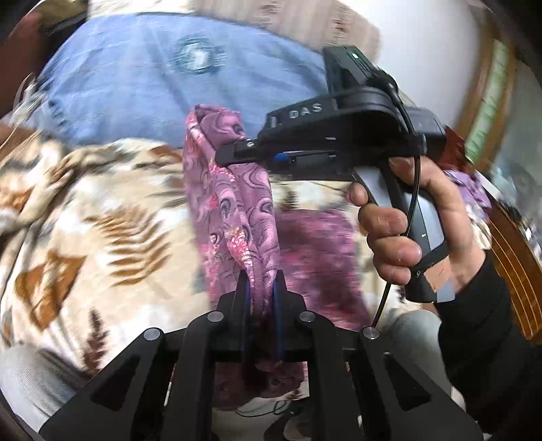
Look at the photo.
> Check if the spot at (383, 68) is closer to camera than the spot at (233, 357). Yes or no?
No
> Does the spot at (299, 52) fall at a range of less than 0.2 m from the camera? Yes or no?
No
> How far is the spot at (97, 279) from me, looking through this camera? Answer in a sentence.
From where the picture was taken, the spot at (97, 279) is about 0.208 m away.
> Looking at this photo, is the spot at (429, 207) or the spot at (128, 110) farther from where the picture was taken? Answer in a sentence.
Comparing the spot at (429, 207) with the spot at (128, 110), the object at greater depth is the spot at (128, 110).
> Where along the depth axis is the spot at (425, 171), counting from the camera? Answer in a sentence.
The photo places the spot at (425, 171) at a depth of 0.093 m.
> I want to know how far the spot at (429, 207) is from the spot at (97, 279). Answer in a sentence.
Taking depth into account, the spot at (429, 207) and the spot at (97, 279) are 0.349 m apart.
